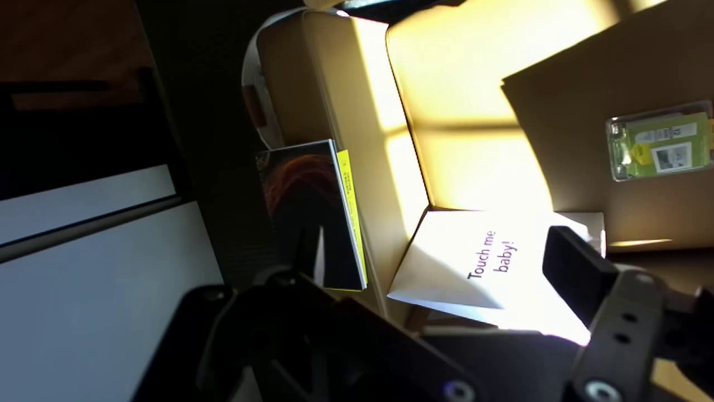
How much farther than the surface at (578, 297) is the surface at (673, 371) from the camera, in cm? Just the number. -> 35.6
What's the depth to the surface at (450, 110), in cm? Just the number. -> 72.7
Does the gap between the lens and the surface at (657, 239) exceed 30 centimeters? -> yes
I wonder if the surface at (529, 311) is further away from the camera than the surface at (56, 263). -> no
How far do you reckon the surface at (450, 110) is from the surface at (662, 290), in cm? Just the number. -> 64.7
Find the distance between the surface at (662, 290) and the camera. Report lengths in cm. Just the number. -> 11.3
